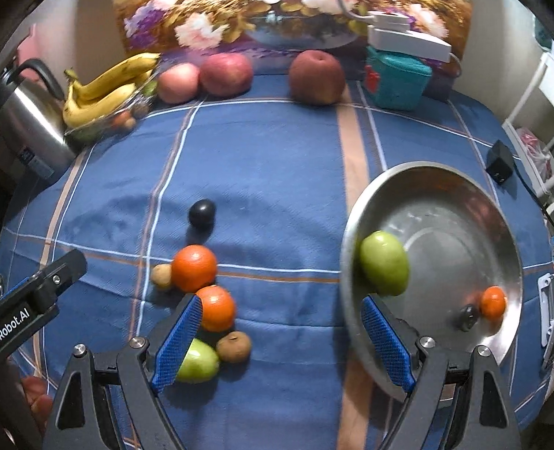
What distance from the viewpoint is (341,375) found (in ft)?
0.47

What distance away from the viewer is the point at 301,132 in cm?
23.6

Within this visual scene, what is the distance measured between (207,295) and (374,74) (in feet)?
1.06

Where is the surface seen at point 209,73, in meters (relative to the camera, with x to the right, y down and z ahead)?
(-0.090, -0.206, 0.244)

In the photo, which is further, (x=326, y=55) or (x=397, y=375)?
(x=326, y=55)

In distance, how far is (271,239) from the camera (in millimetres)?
189

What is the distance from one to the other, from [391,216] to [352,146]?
8.7cm

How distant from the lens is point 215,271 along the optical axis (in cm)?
17.0

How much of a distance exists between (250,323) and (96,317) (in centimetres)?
17.3

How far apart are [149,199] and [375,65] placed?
0.32 meters

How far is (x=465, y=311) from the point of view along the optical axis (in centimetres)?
13.8

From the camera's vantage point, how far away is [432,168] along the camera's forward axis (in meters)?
0.18

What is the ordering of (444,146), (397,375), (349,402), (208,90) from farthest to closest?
(208,90) > (444,146) > (349,402) > (397,375)

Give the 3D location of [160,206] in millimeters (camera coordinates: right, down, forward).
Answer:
(-120, -20, 211)

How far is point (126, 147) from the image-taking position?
25.7 cm

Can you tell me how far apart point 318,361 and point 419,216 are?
165mm

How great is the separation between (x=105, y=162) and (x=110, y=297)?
0.20m

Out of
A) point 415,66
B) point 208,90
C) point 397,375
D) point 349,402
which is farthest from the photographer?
point 208,90

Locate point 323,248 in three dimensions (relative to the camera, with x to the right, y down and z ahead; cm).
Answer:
(3.8, 1.9, 18.3)

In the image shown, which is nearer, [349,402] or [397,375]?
[397,375]

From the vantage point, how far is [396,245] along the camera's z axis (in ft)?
0.49

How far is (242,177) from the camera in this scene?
21.6 cm

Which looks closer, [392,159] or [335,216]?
[335,216]
